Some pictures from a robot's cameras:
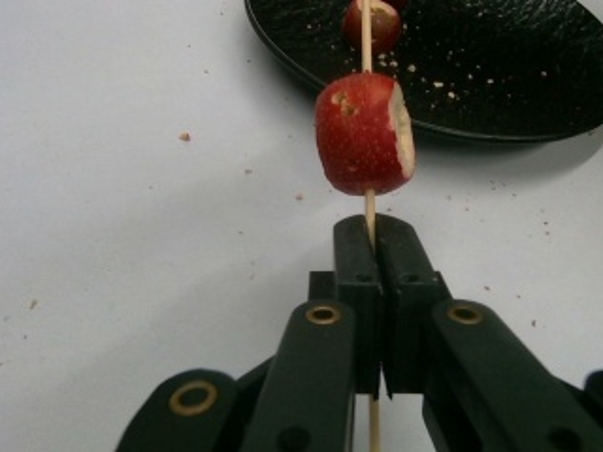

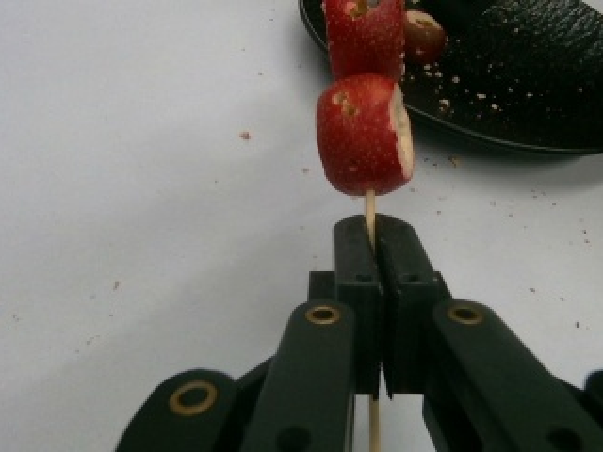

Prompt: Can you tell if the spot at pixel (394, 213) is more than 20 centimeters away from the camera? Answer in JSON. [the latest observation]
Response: {"result": false}

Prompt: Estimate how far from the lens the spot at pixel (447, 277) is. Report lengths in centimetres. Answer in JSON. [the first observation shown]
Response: {"result_cm": 14.6}

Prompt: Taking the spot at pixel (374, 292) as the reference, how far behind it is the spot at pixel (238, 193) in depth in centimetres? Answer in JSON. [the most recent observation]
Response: {"result_cm": 8.8}

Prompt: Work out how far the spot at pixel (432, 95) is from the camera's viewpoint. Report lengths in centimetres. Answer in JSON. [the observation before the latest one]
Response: {"result_cm": 19.1}

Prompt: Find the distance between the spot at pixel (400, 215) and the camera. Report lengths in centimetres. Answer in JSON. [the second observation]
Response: {"result_cm": 16.6}

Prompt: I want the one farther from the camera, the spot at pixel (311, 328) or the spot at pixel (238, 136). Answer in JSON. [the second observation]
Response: {"result": "spot at pixel (238, 136)"}

